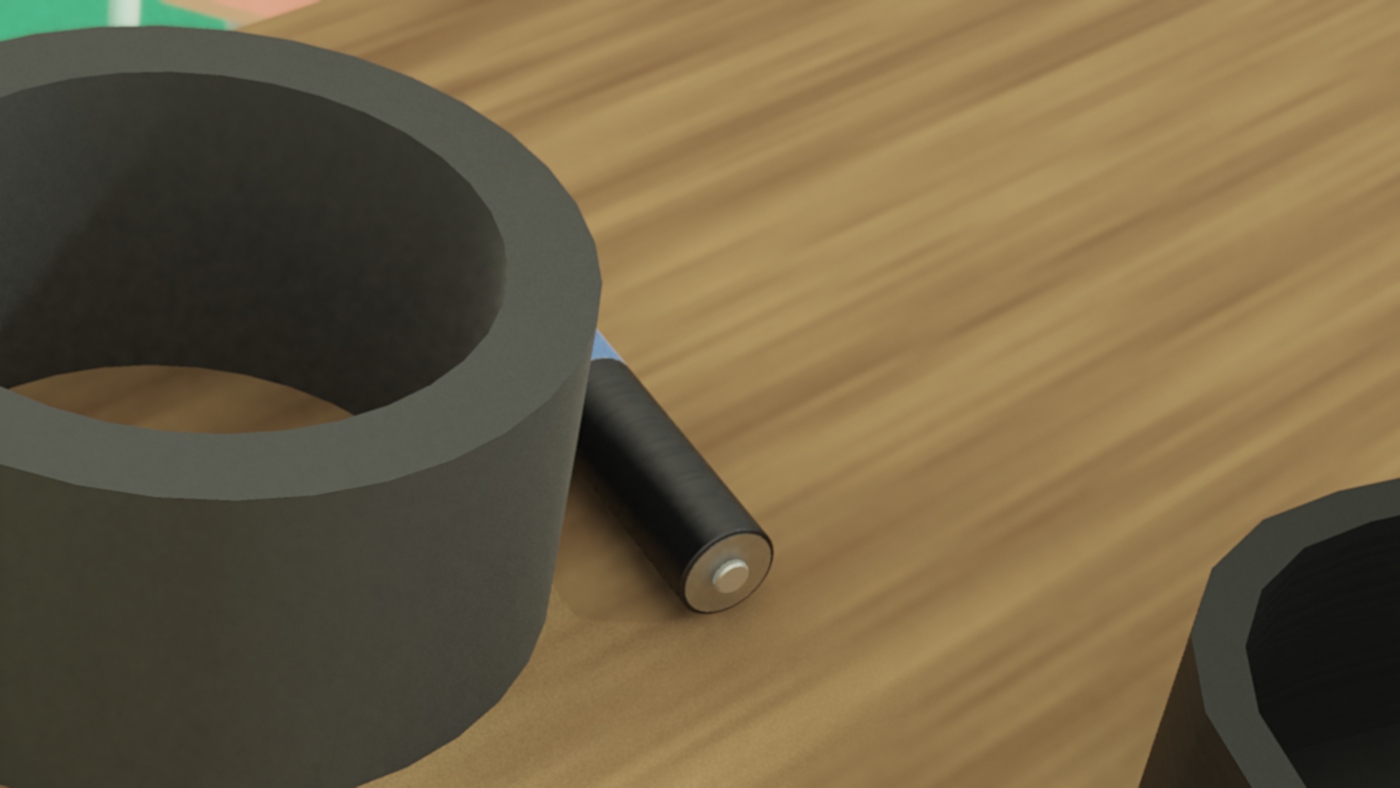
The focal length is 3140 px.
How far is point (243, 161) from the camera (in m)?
0.418
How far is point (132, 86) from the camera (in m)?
0.409
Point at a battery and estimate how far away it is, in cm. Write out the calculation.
Position in the image: (666, 491)
Edges: (612, 512), (693, 445)
Apparent size = sqrt((693 - 612)**2 + (512 - 445)**2) = 105 px
Real size ~ 1.4 cm
Depth = focal length * real size / apparent size = 3140 * 1.4 / 105 = 41.9 cm
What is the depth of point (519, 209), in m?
0.397
